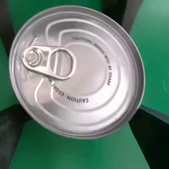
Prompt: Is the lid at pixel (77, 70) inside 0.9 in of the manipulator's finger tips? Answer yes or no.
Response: No

